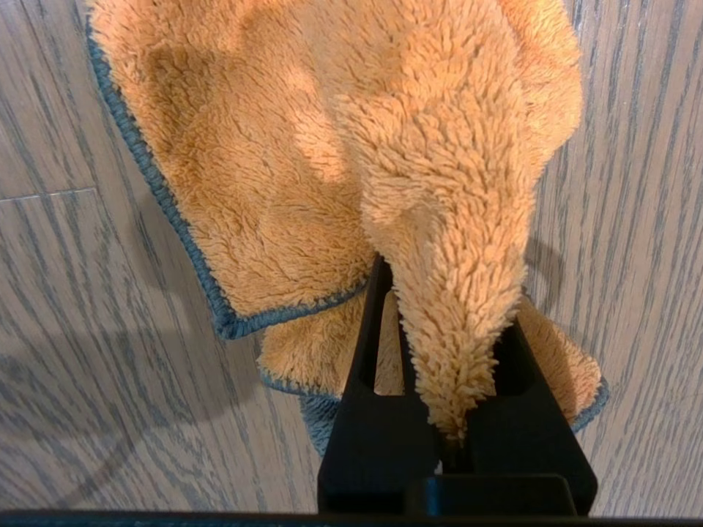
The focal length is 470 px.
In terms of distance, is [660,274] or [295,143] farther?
[660,274]

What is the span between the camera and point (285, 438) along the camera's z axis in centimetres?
18.6

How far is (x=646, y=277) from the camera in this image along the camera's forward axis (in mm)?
170

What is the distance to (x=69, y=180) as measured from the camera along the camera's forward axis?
5.21 inches

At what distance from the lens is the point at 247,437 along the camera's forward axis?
184 mm

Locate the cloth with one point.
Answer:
(302, 184)

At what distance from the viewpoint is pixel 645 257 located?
0.545ft

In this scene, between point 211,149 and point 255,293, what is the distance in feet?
0.124

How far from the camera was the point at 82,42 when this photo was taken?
11.8 cm

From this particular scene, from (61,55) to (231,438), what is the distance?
5.34 inches

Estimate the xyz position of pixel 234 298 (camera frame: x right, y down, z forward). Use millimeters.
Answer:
(-31, 9, 128)

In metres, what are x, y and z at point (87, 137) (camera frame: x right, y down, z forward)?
(-0.068, -0.033, 0.128)

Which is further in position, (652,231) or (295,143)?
(652,231)

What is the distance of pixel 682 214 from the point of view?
160 mm

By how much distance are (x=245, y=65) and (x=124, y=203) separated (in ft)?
0.178

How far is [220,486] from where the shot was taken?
0.195m

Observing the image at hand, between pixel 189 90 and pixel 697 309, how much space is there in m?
0.202

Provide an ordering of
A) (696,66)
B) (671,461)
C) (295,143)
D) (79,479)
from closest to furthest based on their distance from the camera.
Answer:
(295,143)
(696,66)
(79,479)
(671,461)
